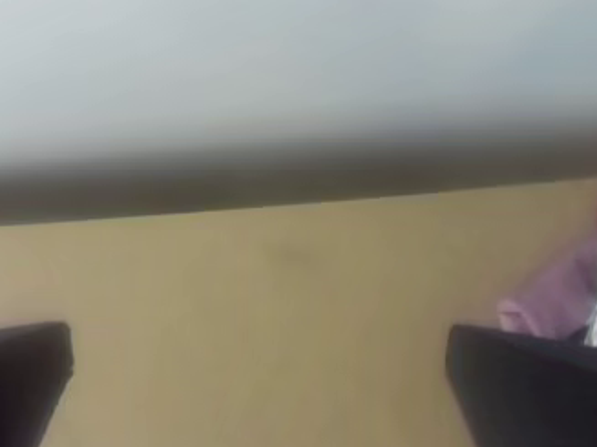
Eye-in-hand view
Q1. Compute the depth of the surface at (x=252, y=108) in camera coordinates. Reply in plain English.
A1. The depth of the surface at (x=252, y=108) is 488 millimetres.

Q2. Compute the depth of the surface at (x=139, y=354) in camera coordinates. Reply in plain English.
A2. The depth of the surface at (x=139, y=354) is 358 millimetres.

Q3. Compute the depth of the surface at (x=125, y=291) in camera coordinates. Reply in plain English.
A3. The depth of the surface at (x=125, y=291) is 382 millimetres.

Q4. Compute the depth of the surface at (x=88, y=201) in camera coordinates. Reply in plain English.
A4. The depth of the surface at (x=88, y=201) is 563 millimetres.

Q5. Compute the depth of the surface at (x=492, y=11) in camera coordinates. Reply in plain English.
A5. The depth of the surface at (x=492, y=11) is 423 millimetres.

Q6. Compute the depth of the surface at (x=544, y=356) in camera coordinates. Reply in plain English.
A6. The depth of the surface at (x=544, y=356) is 81 millimetres.

